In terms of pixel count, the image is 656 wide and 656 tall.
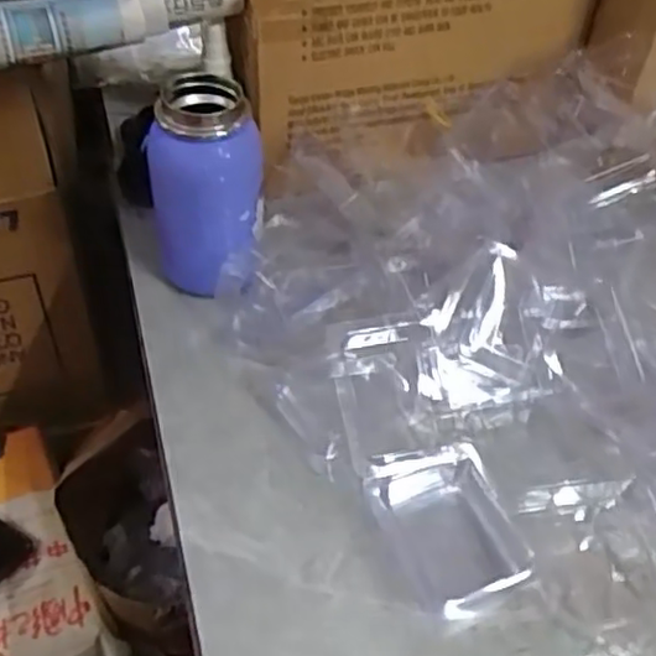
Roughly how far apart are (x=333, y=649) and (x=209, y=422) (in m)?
0.16

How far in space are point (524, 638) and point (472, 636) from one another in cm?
2.7

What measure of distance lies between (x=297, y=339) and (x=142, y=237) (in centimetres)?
17.3

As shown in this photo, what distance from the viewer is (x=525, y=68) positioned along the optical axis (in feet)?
2.11

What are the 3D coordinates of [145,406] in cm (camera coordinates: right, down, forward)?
(-18.6, 8.0, 80.6)

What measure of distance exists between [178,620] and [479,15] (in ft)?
1.88

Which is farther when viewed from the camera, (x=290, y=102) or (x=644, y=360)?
(x=290, y=102)

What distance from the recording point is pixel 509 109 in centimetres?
66.4

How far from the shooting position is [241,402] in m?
0.51

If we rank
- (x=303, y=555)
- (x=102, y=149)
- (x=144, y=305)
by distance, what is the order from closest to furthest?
(x=303, y=555) < (x=144, y=305) < (x=102, y=149)

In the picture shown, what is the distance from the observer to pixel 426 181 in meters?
0.60

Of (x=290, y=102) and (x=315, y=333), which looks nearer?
(x=315, y=333)

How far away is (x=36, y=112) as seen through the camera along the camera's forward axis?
61.1cm

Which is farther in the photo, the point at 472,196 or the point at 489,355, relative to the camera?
the point at 472,196

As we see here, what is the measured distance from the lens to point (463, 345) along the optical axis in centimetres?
50.9

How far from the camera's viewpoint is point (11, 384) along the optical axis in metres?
0.82

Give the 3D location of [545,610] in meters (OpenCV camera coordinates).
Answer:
(0.117, 0.152, 0.421)

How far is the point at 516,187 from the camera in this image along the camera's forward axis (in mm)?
595

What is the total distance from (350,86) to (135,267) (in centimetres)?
21.7

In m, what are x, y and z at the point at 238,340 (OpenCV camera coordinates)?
(-0.061, 0.009, 0.537)

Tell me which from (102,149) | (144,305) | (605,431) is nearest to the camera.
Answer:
(605,431)

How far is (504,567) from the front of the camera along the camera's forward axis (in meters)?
0.43

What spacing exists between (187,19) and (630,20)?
331mm
